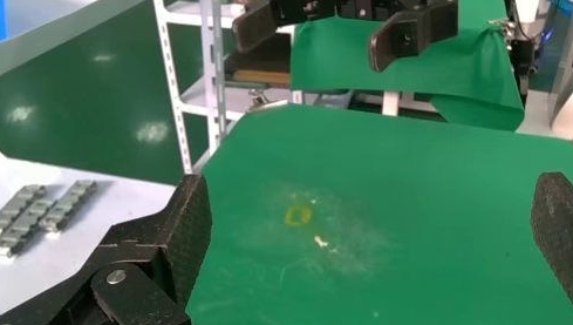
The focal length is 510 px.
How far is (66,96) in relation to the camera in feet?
8.873

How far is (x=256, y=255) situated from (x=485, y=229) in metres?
0.284

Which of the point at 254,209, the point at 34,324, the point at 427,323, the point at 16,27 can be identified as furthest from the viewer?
the point at 254,209

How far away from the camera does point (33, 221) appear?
816mm

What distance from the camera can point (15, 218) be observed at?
82.0cm

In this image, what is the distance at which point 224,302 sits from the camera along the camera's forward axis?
533 millimetres

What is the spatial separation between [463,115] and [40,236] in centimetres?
110.6

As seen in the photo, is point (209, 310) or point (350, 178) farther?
point (350, 178)

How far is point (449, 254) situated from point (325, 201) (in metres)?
0.173

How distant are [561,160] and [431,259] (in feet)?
1.089

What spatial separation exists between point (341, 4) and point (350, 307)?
30.3cm

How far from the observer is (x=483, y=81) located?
1.336 metres

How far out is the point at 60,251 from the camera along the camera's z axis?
779mm

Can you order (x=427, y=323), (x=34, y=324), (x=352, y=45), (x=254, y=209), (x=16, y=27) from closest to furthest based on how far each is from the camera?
(x=34, y=324) → (x=16, y=27) → (x=427, y=323) → (x=254, y=209) → (x=352, y=45)

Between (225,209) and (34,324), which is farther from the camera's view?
(225,209)

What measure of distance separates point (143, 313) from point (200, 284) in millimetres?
469

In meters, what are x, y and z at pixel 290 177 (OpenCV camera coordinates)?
(0.007, 0.021, 0.713)

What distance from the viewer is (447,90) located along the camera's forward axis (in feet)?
4.598

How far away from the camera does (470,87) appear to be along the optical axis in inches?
53.73

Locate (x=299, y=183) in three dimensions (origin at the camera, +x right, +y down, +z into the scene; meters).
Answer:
(0.019, 0.029, 0.702)

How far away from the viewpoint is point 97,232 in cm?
81.2

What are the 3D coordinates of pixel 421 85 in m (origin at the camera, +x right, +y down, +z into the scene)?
(0.386, -0.221, 1.424)

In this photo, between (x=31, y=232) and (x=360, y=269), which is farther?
(x=31, y=232)
